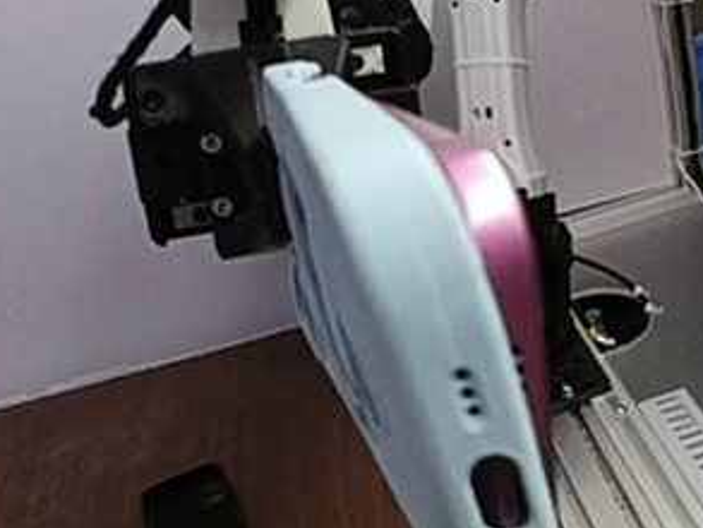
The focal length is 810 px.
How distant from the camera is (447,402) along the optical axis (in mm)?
77

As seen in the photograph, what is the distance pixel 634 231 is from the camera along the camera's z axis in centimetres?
79.8

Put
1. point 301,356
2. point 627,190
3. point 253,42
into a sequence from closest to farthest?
point 253,42 < point 301,356 < point 627,190

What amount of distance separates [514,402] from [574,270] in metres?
0.717

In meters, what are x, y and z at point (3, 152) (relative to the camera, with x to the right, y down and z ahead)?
(-0.366, -0.111, 0.790)

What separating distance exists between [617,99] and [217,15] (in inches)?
25.31

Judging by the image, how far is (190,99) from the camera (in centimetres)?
25.1

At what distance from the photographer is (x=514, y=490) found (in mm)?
83

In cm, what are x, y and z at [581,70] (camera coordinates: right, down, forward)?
(23.7, -20.0, 79.5)

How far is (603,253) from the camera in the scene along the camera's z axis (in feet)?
2.565

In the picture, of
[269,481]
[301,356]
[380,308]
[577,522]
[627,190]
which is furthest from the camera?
[627,190]

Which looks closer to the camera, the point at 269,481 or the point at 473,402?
the point at 473,402

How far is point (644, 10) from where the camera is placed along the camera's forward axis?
0.770 metres

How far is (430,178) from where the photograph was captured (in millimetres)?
78

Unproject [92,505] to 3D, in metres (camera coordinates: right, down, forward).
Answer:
(-0.226, 0.208, 0.657)

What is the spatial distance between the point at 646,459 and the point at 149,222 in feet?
1.295

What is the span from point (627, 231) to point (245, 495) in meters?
0.466

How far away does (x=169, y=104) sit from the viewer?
0.254 m

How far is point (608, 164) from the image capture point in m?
0.843

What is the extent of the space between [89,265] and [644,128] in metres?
0.620

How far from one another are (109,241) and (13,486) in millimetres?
274

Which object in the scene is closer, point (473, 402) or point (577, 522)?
point (473, 402)

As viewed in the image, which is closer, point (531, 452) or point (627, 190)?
point (531, 452)
